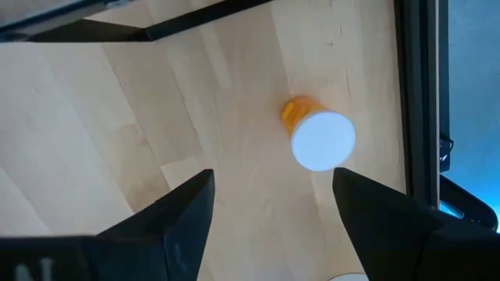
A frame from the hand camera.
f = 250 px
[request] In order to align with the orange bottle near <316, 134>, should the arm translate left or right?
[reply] right
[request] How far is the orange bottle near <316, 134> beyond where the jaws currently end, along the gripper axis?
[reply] roughly 6.8 centimetres
